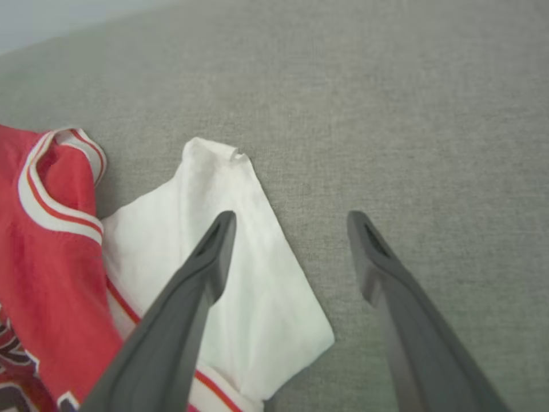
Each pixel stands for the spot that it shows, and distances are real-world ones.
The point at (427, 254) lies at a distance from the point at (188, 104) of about 198 mm.
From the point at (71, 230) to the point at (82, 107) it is 157 mm.
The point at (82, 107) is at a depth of 259 mm.
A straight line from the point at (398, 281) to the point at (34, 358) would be 167 mm long.
